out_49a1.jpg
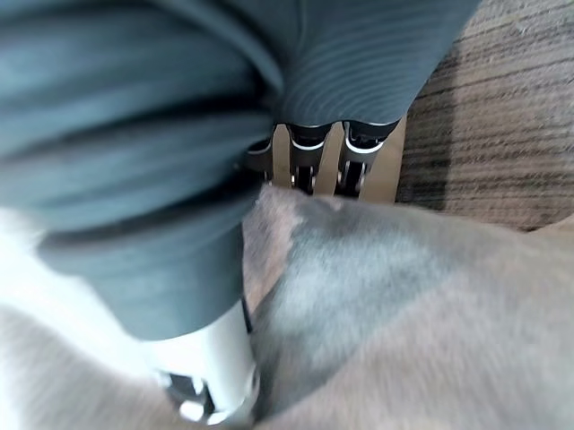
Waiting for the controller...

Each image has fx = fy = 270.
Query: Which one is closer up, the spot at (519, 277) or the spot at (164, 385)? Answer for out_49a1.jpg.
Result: The spot at (164, 385).
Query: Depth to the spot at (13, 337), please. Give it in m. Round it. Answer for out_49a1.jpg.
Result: About 0.08 m.
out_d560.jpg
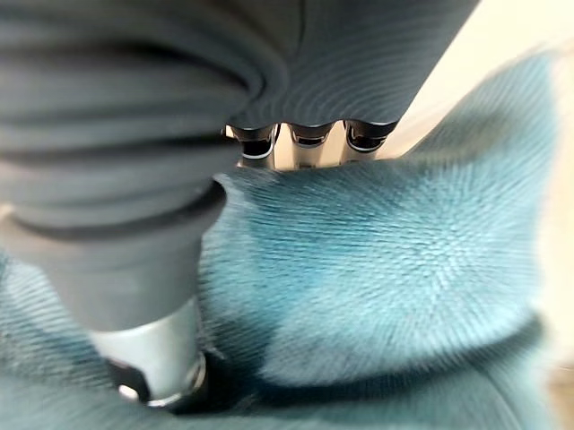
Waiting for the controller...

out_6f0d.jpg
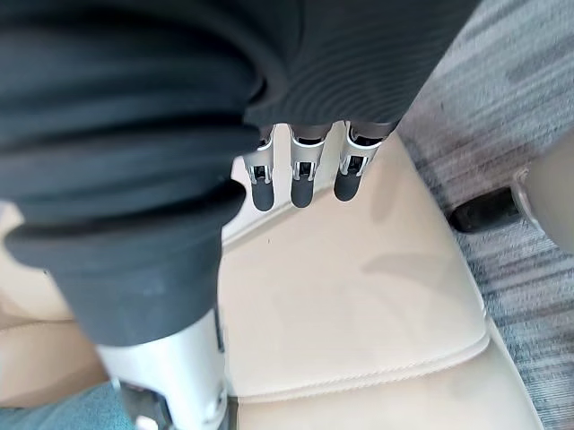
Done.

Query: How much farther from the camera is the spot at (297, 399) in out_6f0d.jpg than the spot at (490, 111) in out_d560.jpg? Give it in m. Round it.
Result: 0.17 m.
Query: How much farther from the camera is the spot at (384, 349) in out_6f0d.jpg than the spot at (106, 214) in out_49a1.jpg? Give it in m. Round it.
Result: 0.19 m.
